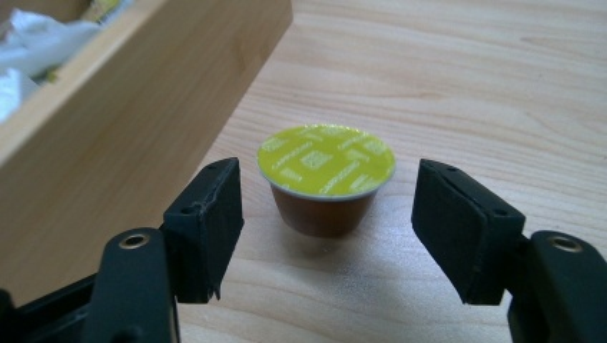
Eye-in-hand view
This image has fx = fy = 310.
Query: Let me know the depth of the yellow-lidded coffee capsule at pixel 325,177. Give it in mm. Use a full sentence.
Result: The yellow-lidded coffee capsule at pixel 325,177 sits 86 mm from the camera.
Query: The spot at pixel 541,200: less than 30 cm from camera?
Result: Yes
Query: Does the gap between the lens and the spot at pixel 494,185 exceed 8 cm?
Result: Yes
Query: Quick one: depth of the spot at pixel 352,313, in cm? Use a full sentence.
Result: The distance from the camera to the spot at pixel 352,313 is 12.2 cm.
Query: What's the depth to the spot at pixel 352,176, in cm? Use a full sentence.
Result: The z-distance from the camera to the spot at pixel 352,176 is 8.7 cm.
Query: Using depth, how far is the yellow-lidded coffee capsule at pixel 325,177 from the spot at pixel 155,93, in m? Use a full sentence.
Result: The estimated distance from the spot at pixel 155,93 to the yellow-lidded coffee capsule at pixel 325,177 is 0.080 m.
